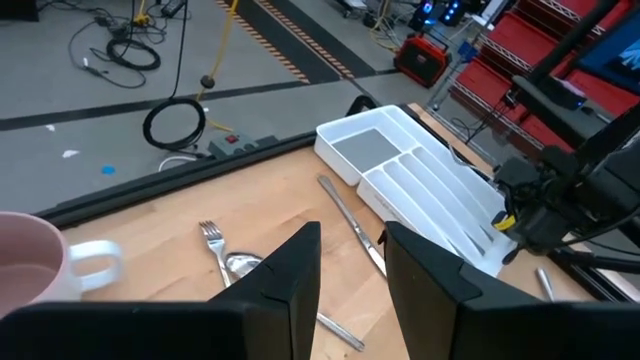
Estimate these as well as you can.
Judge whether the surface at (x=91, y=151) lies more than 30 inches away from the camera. yep
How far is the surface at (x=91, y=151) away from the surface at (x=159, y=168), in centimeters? ~29.2 centimeters
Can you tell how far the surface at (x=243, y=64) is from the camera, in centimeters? That's 243.7 centimeters.
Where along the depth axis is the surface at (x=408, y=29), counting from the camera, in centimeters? Its depth is about 445.4 centimeters.
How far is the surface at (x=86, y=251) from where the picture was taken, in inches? The camera is 10.7 inches from the surface at (x=86, y=251).
